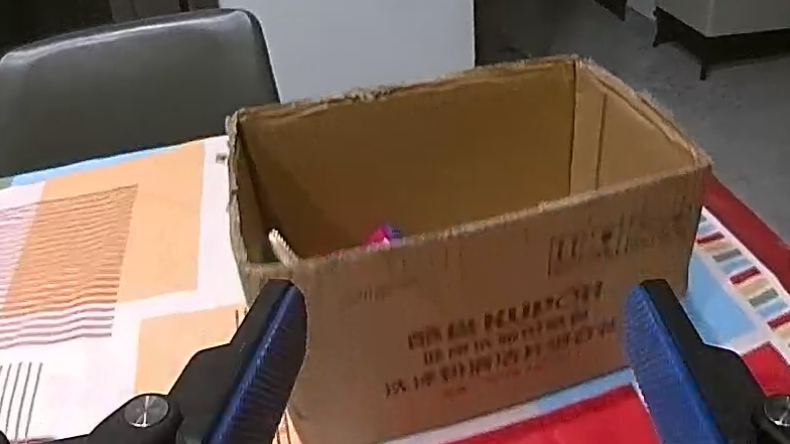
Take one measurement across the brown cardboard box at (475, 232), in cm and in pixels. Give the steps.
Actual size ≈ 20.1 cm
Edge pixels: (448, 77), (506, 406)
Apparent size = √((506 − 448)² + (406 − 77)²) = 334 px
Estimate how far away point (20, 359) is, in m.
0.350
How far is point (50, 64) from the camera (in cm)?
61.0
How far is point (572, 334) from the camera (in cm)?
31.8
